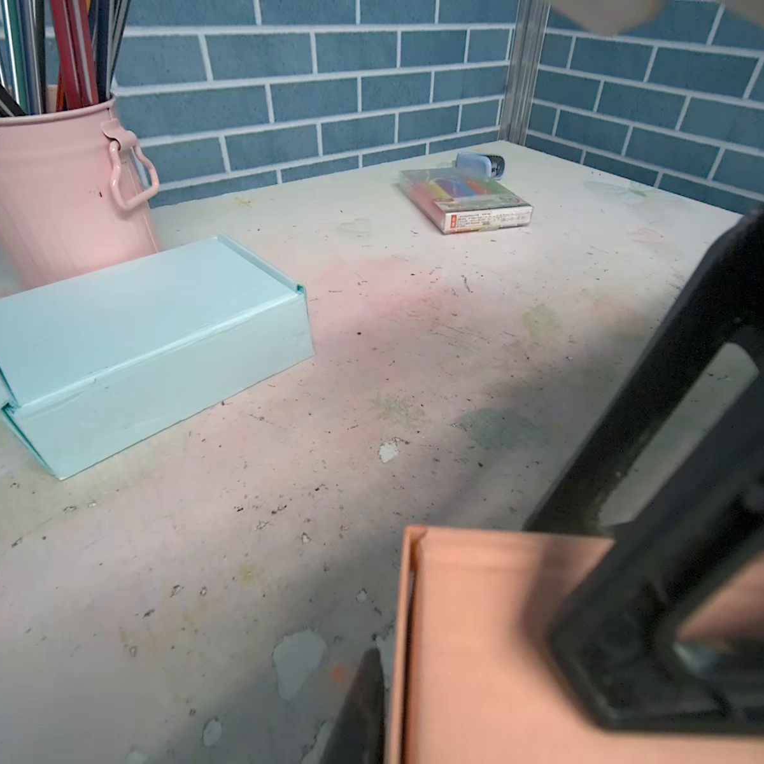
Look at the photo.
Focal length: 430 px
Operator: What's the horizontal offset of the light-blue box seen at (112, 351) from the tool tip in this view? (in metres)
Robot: 0.141 left
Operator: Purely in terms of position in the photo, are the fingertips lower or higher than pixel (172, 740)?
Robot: higher
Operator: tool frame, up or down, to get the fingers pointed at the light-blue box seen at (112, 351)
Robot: up
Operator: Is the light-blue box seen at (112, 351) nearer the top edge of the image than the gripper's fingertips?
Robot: yes
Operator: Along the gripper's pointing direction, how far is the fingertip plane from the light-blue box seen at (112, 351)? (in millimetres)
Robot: 142
